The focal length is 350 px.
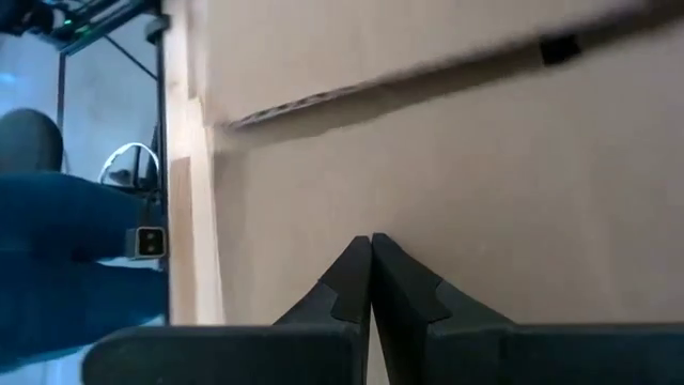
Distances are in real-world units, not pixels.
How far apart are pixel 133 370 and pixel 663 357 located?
53 mm

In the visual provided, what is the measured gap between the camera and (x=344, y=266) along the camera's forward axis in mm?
80

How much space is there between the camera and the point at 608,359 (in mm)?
34

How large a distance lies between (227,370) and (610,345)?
0.126 feet

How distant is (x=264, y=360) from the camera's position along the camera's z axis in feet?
0.113

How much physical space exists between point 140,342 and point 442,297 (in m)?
0.051

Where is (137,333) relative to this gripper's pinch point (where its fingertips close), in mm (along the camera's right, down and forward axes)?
(-30, -5, -75)

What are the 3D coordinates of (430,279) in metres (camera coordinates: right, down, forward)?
(0.020, 0.018, 0.074)

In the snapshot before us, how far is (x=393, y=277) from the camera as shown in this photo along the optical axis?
7.7 cm

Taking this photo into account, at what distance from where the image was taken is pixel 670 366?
0.035 meters

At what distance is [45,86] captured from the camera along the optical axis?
79.94 inches

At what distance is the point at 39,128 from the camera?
1.012 m

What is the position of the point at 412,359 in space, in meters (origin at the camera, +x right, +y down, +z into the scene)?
(0.014, 0.032, 0.066)

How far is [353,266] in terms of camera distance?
80 millimetres

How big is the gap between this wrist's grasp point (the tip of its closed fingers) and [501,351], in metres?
0.072

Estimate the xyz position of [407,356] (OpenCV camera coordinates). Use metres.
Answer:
(0.014, 0.032, 0.068)

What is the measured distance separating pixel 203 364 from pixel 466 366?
0.105 feet

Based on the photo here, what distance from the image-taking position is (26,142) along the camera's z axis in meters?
1.013

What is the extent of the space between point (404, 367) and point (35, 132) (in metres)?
1.316
